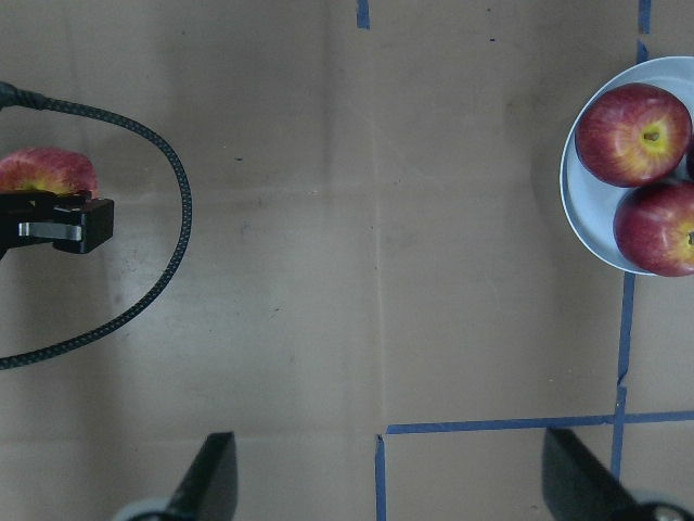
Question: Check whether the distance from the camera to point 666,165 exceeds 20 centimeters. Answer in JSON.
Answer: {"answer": true}

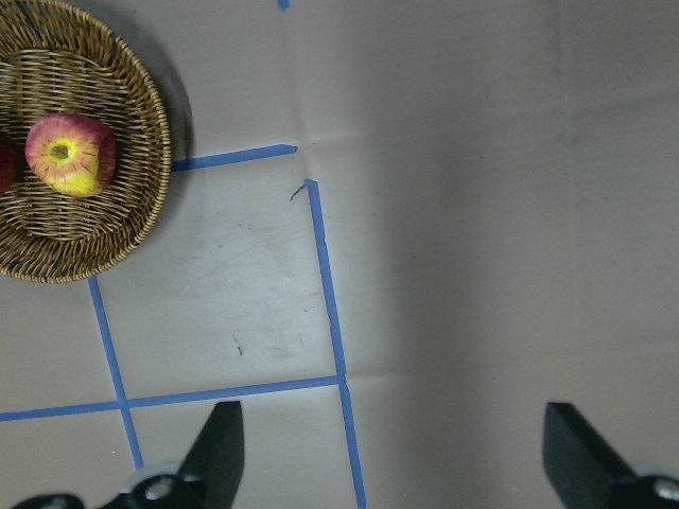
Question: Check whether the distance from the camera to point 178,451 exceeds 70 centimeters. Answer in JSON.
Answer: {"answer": false}

